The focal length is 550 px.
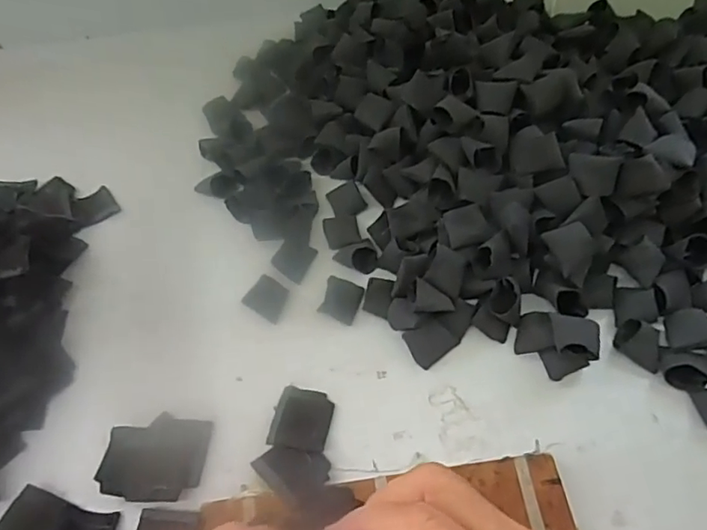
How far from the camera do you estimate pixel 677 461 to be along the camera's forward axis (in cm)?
43.8

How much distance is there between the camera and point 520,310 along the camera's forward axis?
50.5cm

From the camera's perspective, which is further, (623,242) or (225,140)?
(225,140)

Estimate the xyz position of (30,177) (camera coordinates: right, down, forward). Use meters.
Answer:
(-0.385, -0.105, 0.660)

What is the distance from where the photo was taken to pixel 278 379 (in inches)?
19.33

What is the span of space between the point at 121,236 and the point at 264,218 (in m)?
0.158

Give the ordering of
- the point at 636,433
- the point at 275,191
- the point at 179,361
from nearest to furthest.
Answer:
the point at 636,433, the point at 179,361, the point at 275,191

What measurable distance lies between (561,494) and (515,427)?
0.059 metres

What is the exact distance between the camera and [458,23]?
0.688 metres

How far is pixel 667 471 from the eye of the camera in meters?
0.434

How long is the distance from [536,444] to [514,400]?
0.151 ft

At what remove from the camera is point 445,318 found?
50.0 centimetres

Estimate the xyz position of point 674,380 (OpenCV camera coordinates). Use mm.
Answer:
(269, 97, 465)

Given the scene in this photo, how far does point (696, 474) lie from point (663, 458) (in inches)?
1.04

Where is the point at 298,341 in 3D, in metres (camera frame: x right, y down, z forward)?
(-0.051, 0.071, 0.511)

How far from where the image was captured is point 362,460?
447 millimetres

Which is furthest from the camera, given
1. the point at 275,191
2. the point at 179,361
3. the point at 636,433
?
the point at 275,191

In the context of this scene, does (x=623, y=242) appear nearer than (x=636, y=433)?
No

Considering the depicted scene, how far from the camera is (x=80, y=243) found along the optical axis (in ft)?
1.940

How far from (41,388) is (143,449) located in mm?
115

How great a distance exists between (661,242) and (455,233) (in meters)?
0.198

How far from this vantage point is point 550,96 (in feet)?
1.832
